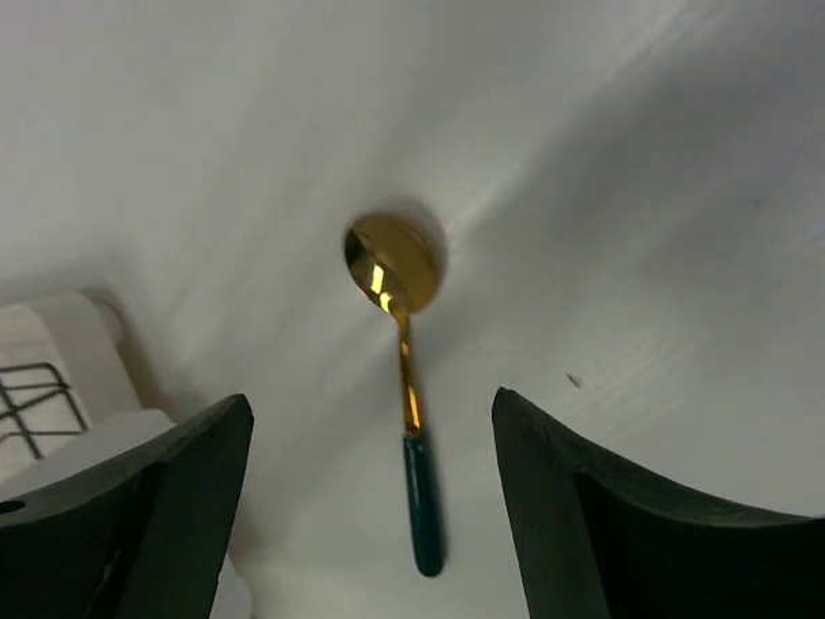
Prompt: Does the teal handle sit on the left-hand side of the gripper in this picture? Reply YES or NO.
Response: NO

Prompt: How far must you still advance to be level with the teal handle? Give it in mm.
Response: About 18 millimeters.

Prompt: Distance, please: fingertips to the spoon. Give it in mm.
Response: The spoon is 77 millimeters away.

